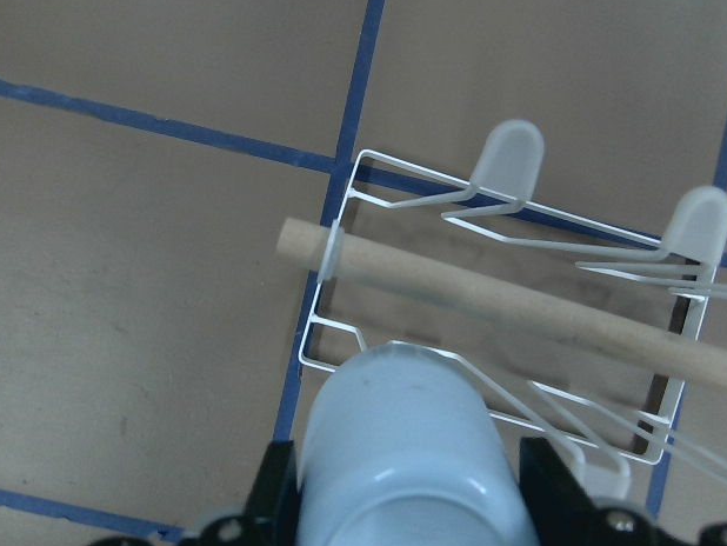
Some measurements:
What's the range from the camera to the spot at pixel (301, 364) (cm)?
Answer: 33.3 cm
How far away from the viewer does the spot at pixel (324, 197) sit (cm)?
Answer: 33.2 cm
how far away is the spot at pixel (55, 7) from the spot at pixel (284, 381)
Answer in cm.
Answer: 26.2 cm
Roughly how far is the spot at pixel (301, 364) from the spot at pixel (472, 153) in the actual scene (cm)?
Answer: 16.6 cm
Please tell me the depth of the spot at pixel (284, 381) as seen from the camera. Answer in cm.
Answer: 33.3 cm
